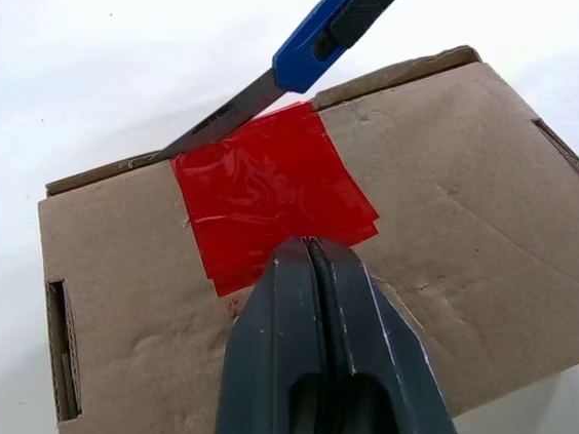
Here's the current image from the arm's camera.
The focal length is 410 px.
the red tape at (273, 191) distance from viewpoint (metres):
0.121
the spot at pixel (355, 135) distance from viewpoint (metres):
0.133
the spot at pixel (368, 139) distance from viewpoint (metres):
0.132
